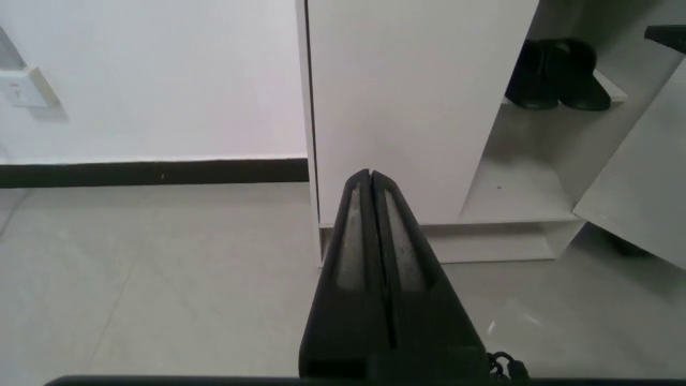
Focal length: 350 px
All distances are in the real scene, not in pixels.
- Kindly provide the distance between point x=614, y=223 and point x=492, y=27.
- approx. 15.0 inches
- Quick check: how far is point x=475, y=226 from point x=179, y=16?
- approx. 24.5 inches
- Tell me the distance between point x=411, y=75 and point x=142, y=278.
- approx. 22.0 inches
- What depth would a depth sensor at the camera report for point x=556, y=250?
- approx. 24.9 inches
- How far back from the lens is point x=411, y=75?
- approx. 14.5 inches
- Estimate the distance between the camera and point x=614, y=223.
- approx. 20.4 inches
